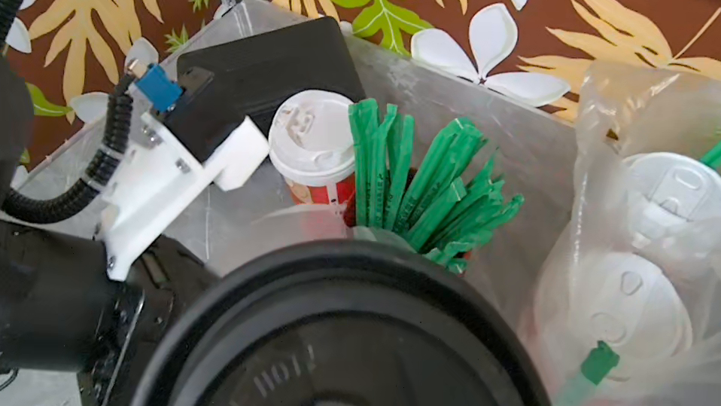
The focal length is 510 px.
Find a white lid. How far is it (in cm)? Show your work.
Location: (310, 133)
Endpoints: (311, 90), (311, 185)
Span in pixels = 185 - 90 = 95 px
Physical span ~ 8.6 cm
Depth = focal length * physical span / span in pixels = 510 * 8.6 / 95 = 46.2 cm
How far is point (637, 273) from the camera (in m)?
0.32
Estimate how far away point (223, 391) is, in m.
0.10
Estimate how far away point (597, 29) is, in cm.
56.4
